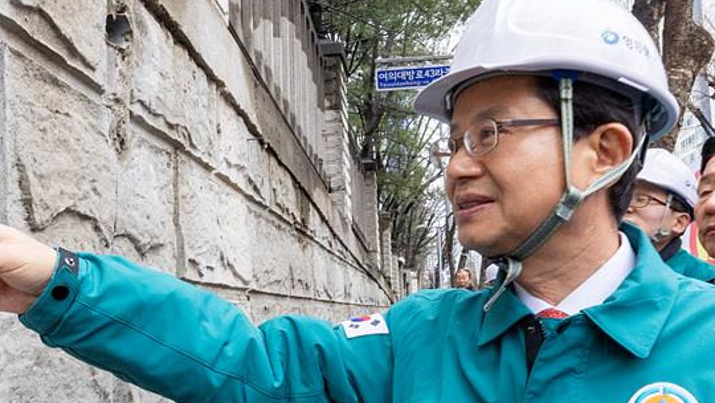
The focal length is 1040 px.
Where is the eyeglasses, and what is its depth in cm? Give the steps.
Location: (487, 135)
Endpoints: (434, 154), (558, 118)
Span in the image = √((558 − 434)² + (154 − 118)²) = 129 px
Actual span ≈ 14.3 cm
Distance from the camera = focal length × actual span / span in the image = 1040 × 14.3 / 129 = 115.3 cm
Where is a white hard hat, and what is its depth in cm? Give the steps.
Location: (558, 47)
Endpoints: (460, 39), (658, 60)
Span in the image = √((658 − 460)² + (60 − 39)²) = 199 px
Actual span ≈ 22.2 cm
Distance from the camera = focal length × actual span / span in the image = 1040 × 22.2 / 199 = 116.0 cm
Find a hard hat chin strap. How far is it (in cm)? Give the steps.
Location: (564, 200)
Endpoints: (487, 309), (644, 121)
Span in the image = √((644 − 487)² + (309 − 121)²) = 245 px
Actual span ≈ 26.7 cm
Distance from the camera = focal length × actual span / span in the image = 1040 × 26.7 / 245 = 113.3 cm
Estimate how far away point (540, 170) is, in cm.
112.9
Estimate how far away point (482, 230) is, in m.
1.148
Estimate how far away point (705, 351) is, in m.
1.041
